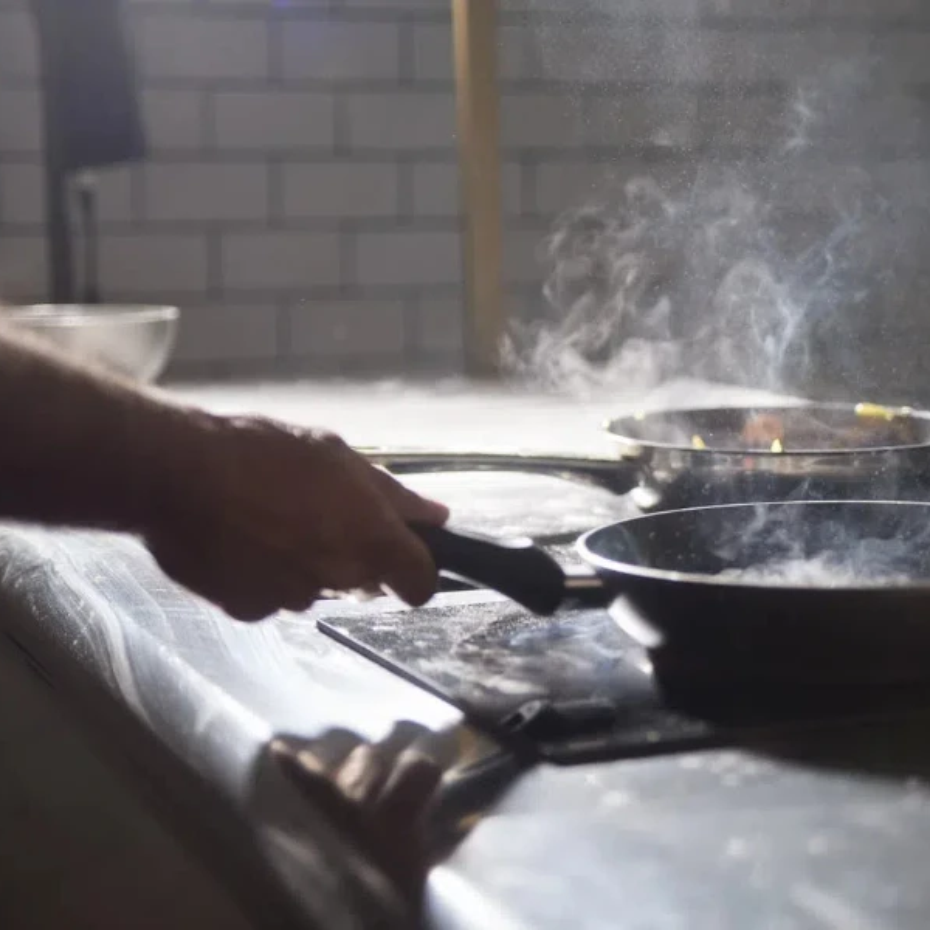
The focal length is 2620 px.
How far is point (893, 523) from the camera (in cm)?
150.9
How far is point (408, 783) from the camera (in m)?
1.187
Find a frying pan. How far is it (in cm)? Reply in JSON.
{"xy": [820, 588], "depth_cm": 125.1}
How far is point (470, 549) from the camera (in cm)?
134.6
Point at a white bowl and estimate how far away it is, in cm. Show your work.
Location: (107, 334)
Edges: (8, 315), (172, 346)
Size in pixels = √((172 - 8)² + (346 - 315)²) = 167 px
True size ≈ 16.9 cm
Depth = focal length × true size / size in pixels = 2620 × 16.9 / 167 = 265.1 cm
